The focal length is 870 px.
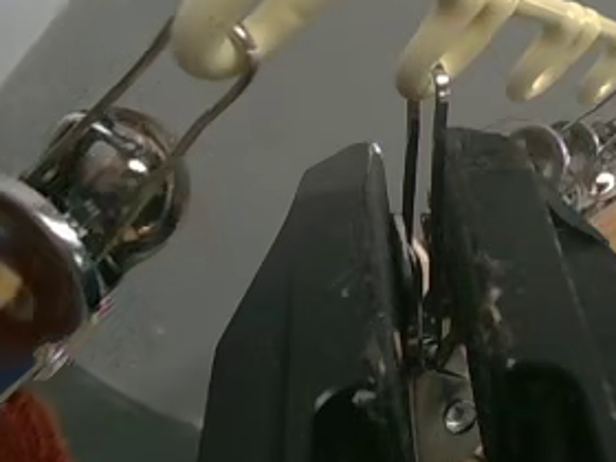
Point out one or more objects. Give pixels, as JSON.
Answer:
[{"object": "small grey metal clips", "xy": [423, 256]}]

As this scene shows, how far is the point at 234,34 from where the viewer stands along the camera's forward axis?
0.092m

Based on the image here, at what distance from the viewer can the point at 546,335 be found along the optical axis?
64 mm

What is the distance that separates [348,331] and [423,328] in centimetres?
2.0

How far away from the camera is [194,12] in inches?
3.56

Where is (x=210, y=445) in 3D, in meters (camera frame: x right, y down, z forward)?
(-0.007, 0.016, 0.067)

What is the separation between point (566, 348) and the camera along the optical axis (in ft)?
0.208

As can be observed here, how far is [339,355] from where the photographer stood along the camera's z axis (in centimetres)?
6.7

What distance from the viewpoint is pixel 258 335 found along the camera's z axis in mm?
73

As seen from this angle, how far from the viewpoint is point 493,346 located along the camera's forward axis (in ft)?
0.214

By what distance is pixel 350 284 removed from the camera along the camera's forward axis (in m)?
0.073

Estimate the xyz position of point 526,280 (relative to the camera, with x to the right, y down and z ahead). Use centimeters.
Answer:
(1.7, 0.4, 6.9)
